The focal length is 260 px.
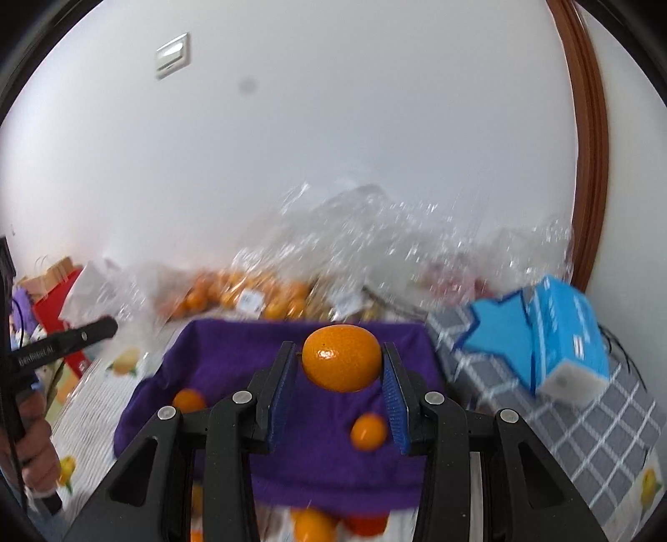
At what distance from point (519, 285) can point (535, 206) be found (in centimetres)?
17.4

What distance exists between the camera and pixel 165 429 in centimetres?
5.4

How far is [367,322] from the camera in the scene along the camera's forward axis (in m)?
0.310

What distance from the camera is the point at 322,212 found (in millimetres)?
412

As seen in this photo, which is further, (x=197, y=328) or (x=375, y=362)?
(x=197, y=328)

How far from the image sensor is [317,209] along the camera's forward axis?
0.412 meters

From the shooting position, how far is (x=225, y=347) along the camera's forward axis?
327mm

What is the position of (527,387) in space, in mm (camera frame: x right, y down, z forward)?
(194, 107, 195)

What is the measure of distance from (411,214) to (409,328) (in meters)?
0.189

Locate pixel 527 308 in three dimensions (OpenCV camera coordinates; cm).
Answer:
(26.4, 3.5, 28.7)

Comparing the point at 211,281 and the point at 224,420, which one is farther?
the point at 211,281

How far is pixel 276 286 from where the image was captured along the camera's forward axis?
401 mm

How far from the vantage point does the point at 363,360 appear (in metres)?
0.103

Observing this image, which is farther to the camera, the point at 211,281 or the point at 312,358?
the point at 211,281

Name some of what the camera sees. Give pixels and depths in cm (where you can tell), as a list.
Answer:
- grey checked cloth (600, 421)
- big orange (341, 359): 10.2 cm
- blue tissue pack (559, 334)
- red paper bag (58, 296)

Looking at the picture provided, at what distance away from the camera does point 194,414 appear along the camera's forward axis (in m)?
0.069

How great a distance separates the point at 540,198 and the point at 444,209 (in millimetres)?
211

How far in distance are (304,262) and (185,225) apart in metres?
0.278
